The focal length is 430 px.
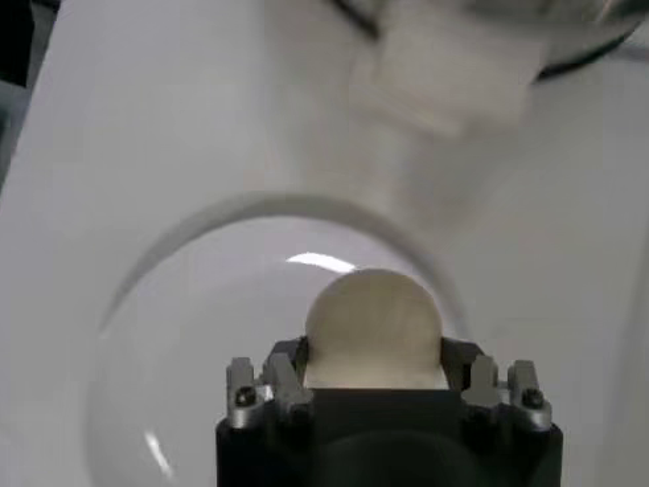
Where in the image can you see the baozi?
(373,324)

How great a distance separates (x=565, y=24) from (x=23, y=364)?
1.431 ft

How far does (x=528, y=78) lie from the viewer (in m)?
0.206

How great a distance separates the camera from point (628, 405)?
0.427 meters

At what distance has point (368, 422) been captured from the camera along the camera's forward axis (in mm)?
144

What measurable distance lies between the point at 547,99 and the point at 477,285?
198 millimetres

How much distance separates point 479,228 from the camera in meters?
0.407

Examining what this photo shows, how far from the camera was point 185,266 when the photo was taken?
1.174ft

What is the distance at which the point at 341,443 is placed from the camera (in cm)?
13.3

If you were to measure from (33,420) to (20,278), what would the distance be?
114 millimetres

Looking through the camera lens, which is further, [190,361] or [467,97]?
[190,361]

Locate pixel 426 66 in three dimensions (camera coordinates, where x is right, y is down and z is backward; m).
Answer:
(0.049, -0.084, -0.203)

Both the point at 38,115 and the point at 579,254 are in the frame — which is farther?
the point at 579,254

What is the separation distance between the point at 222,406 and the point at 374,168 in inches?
9.72

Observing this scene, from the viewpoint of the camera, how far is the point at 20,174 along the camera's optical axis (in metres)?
0.361

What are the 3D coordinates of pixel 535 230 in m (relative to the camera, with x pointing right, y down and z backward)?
(0.210, -0.012, -0.414)

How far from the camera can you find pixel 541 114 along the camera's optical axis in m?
0.415

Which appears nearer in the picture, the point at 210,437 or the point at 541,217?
the point at 210,437
